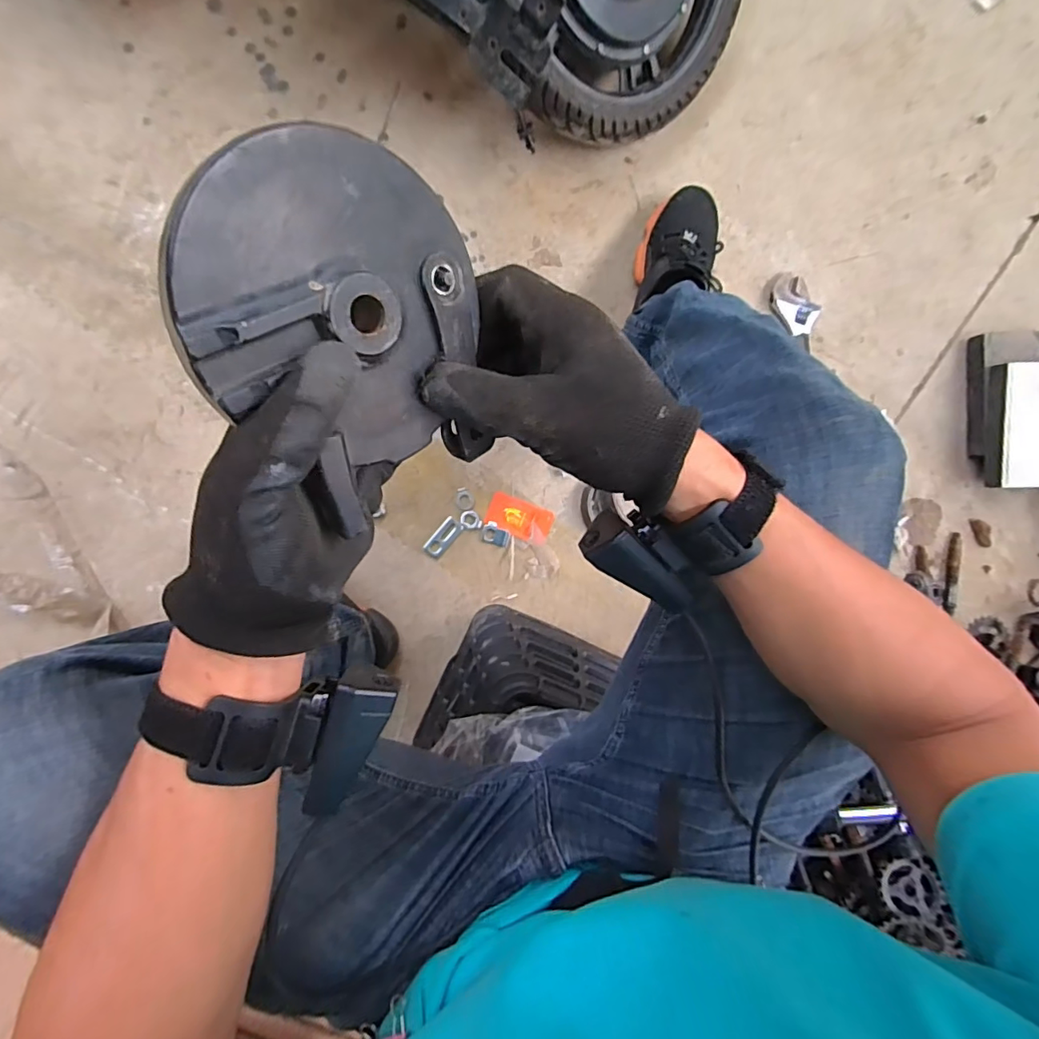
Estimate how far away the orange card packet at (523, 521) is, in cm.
73.9
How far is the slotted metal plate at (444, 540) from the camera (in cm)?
72.2
